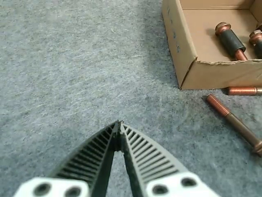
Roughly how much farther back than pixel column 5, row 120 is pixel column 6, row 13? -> 9.4 centimeters
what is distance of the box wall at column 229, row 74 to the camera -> 18.9 centimeters
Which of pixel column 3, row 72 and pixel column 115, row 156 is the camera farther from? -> pixel column 3, row 72
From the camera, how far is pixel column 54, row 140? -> 18.1 centimeters
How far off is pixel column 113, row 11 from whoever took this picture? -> 29.0 centimeters
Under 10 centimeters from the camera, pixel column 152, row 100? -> no
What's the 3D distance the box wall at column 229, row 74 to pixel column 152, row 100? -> 8.3 centimeters
